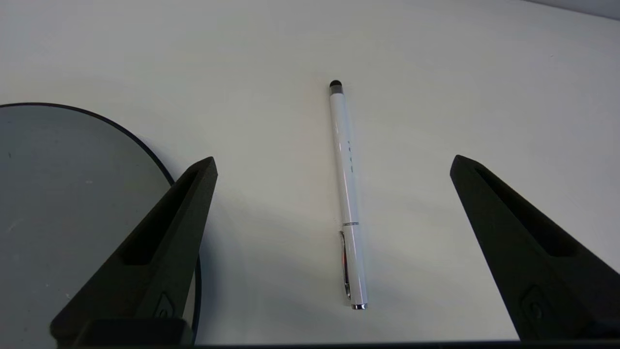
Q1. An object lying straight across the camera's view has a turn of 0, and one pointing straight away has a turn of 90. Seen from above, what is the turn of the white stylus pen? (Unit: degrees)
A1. 86

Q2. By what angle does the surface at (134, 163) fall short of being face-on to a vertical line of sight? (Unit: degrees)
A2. 28

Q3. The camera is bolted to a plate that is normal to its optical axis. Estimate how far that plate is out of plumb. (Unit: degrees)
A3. 77

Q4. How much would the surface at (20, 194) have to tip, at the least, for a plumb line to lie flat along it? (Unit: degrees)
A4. 84

